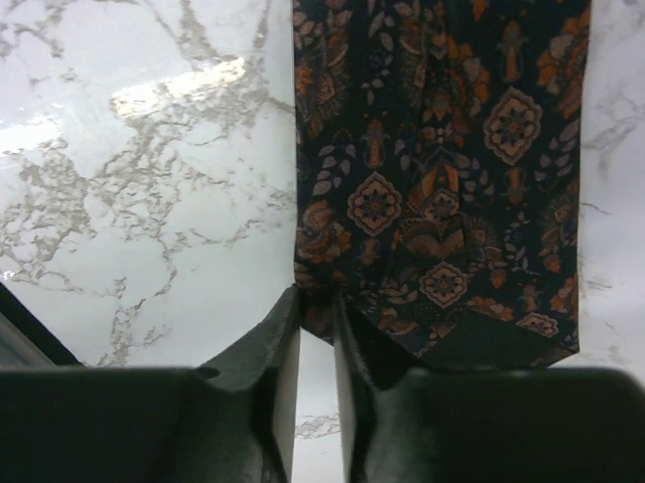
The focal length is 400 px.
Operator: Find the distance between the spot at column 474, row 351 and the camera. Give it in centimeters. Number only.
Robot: 16.0
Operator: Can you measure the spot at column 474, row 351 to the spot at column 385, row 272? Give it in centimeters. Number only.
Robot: 5.7
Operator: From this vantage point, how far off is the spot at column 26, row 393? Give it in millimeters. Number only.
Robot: 33
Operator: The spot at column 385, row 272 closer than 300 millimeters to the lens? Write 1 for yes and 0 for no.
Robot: 1
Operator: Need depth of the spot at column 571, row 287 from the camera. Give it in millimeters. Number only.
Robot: 141
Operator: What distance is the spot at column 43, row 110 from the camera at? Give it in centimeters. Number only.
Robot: 11.3
